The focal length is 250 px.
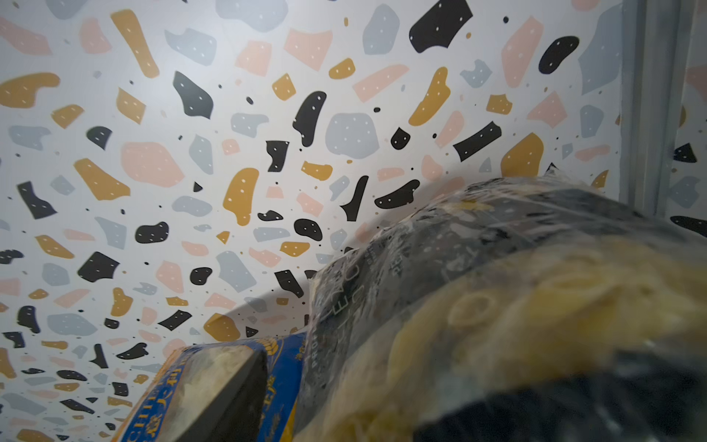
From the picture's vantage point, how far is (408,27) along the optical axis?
0.237m

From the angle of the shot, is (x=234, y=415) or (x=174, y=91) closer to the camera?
(x=234, y=415)

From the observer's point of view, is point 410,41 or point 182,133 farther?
point 182,133

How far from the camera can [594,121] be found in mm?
291

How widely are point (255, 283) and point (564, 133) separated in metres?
0.445

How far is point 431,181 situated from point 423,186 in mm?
11

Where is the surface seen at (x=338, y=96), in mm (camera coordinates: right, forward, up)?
(-9, 262, 121)

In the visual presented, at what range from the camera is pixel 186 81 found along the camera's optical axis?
24.7 cm

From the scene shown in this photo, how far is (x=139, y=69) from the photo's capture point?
9.42 inches

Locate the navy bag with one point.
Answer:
(497,286)

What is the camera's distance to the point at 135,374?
1.467ft

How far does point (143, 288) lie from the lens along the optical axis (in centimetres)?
36.1

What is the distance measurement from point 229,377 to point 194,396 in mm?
45

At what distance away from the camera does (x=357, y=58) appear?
0.246m

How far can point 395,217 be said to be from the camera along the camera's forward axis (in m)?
0.336

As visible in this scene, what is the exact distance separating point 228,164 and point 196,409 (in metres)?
0.226

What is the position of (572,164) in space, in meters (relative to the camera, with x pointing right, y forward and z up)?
(0.285, 0.316, 0.066)

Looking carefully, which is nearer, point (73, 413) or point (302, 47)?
point (302, 47)
